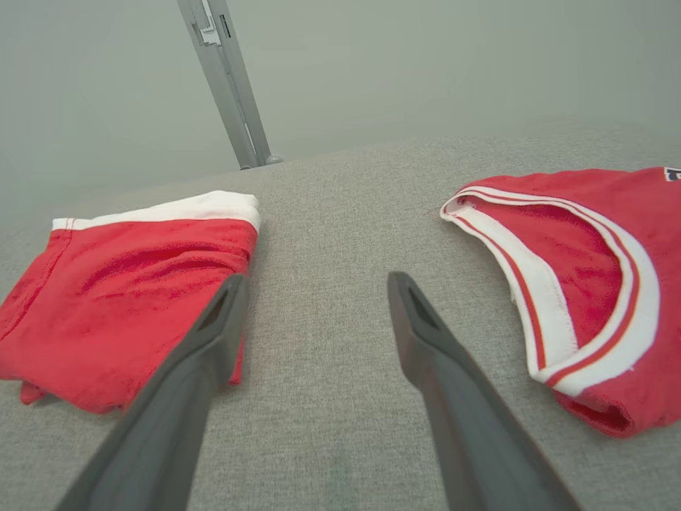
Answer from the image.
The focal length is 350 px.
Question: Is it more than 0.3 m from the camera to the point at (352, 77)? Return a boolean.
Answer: true

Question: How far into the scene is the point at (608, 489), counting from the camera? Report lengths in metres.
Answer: 0.146 m

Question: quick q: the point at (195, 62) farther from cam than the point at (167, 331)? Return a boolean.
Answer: true

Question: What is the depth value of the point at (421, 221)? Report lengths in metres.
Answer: 0.276 m

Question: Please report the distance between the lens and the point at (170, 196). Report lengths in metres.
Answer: 0.371 m

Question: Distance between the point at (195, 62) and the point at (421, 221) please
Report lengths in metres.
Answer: 0.494 m

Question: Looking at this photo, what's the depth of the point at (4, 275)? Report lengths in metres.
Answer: 0.301 m

